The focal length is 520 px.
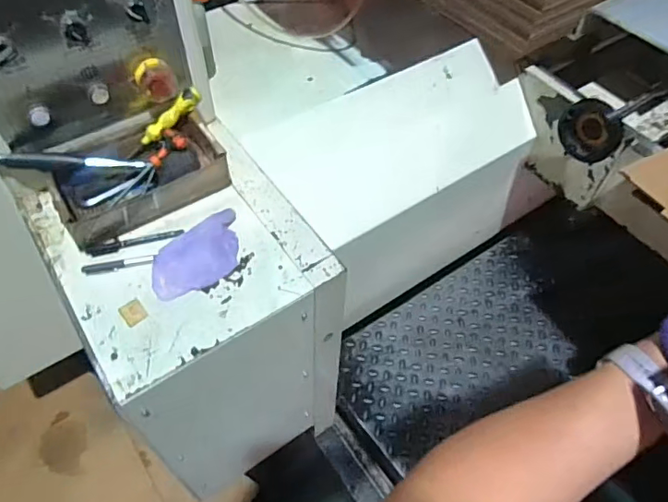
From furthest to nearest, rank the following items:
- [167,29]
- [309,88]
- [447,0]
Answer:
[447,0] > [309,88] > [167,29]

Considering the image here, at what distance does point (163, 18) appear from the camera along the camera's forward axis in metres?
0.748

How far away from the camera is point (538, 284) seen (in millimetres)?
1391

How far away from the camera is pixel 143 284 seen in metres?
0.729

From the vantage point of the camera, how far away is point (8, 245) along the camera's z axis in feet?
4.240

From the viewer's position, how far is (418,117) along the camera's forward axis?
105.7 cm

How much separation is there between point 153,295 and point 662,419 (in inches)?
23.64

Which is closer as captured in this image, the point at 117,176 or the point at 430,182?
the point at 117,176

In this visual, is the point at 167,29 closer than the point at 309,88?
Yes

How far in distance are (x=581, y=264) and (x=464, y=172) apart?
45.5 centimetres

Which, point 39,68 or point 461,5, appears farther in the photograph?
point 461,5

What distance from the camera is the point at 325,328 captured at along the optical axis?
1.293 meters

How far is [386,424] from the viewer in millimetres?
1153

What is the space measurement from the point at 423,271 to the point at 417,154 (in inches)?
19.46

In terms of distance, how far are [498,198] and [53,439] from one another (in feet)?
4.414

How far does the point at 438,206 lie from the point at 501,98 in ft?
1.187

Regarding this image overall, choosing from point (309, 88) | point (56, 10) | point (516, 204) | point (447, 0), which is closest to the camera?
point (56, 10)

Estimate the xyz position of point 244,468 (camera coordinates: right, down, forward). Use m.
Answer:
(-0.188, 0.459, 1.101)

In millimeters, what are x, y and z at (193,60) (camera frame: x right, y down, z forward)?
(-224, -304, 832)

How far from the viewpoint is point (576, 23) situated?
105.4 cm

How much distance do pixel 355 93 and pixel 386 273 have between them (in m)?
0.599

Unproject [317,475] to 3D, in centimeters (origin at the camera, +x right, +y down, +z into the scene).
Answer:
(-4.3, 59.6, 138.3)

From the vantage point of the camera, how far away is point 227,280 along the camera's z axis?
74.2cm
